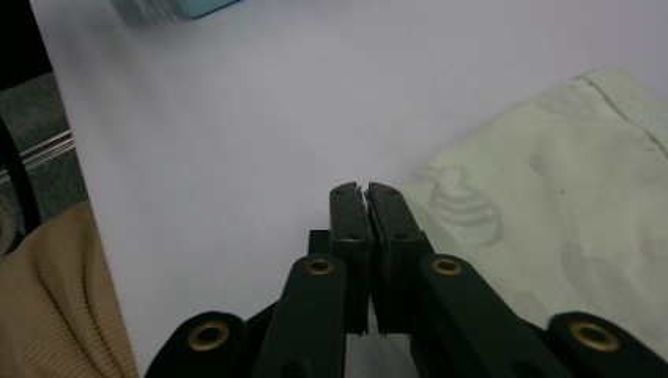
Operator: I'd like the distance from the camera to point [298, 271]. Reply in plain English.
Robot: Roughly 6.6 centimetres from the viewpoint.
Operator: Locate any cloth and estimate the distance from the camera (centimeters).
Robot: [552, 213], 10.0 centimetres
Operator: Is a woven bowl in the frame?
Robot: No.
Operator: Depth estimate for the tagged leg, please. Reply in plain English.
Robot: I can't spot any tagged leg.
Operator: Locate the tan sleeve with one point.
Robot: [48, 290]
